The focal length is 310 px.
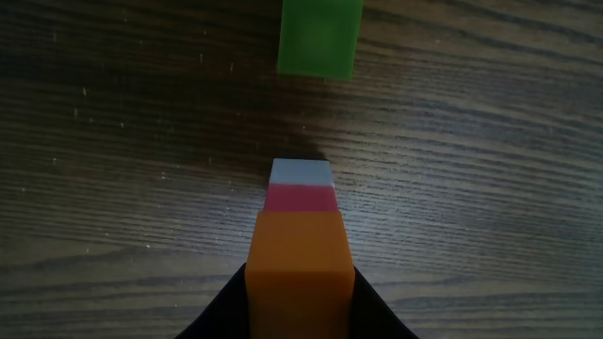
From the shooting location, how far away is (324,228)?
0.09 metres

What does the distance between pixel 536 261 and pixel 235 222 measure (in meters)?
0.17

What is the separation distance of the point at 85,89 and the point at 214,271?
0.351 feet

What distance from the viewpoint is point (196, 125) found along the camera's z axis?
0.14 m

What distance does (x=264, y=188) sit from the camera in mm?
148

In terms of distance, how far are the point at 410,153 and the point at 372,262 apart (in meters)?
0.06

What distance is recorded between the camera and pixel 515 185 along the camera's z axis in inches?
5.90

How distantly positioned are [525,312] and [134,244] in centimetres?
22.6

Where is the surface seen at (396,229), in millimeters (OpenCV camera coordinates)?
(53, 31, 158)

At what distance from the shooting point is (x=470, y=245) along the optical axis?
6.37 inches

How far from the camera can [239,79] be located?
0.13 m

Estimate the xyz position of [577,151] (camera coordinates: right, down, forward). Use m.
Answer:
(0.134, -0.009, 0.144)

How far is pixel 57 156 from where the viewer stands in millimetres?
141

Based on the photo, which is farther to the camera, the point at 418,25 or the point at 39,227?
the point at 39,227

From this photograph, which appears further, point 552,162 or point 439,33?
point 552,162

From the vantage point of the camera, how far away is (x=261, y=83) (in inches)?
5.17

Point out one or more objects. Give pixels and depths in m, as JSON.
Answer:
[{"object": "green cube", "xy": [320, 35], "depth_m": 0.101}, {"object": "red cube", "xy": [301, 199], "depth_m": 0.107}, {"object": "orange cube", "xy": [301, 273], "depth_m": 0.076}, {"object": "pale cube", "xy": [301, 173], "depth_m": 0.127}]
